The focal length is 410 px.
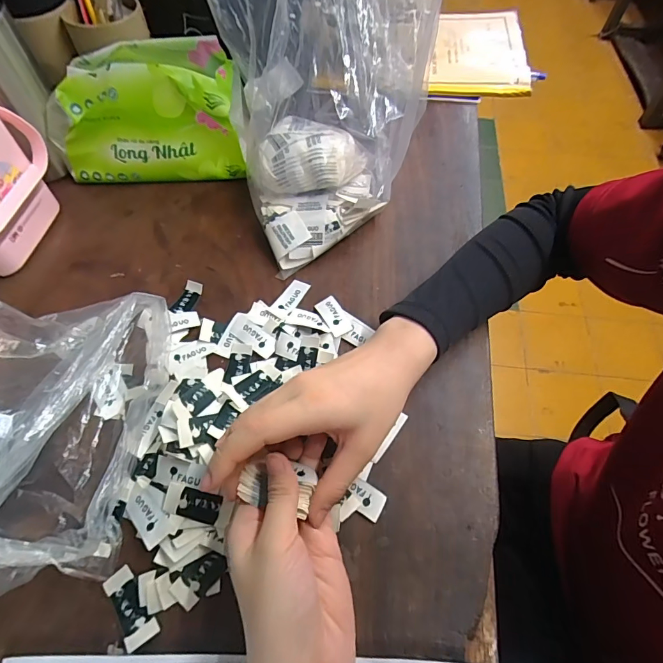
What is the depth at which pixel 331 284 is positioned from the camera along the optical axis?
39.9 cm

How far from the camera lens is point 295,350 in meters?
0.35

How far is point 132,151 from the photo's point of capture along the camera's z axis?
1.426ft

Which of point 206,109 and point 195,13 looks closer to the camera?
point 206,109

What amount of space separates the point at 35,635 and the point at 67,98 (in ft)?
1.52

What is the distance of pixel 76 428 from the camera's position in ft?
1.03

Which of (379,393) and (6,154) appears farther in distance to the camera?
(6,154)

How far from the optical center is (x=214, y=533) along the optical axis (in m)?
0.28

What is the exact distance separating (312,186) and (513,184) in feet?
4.60

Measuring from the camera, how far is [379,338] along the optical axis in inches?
12.20

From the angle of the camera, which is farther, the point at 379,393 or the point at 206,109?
the point at 206,109

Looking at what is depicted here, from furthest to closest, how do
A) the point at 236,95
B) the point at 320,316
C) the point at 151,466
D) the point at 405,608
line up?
the point at 236,95 > the point at 320,316 > the point at 151,466 > the point at 405,608

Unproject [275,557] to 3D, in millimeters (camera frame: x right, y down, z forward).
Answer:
(-30, 121, 219)

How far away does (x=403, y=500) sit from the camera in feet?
0.99

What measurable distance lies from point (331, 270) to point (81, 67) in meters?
0.32

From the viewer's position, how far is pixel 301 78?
46.0cm

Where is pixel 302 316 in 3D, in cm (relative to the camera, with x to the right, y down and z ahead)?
(-2.7, -1.4, 37.7)

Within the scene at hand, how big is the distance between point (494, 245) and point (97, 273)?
378 mm

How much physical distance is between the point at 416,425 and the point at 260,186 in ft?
0.92

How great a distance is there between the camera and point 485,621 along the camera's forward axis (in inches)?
10.70

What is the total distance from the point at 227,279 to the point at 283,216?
0.08 m

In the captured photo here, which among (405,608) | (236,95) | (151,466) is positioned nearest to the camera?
(405,608)

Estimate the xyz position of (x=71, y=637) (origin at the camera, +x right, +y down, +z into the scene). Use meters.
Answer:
(-0.166, 0.196, 0.263)
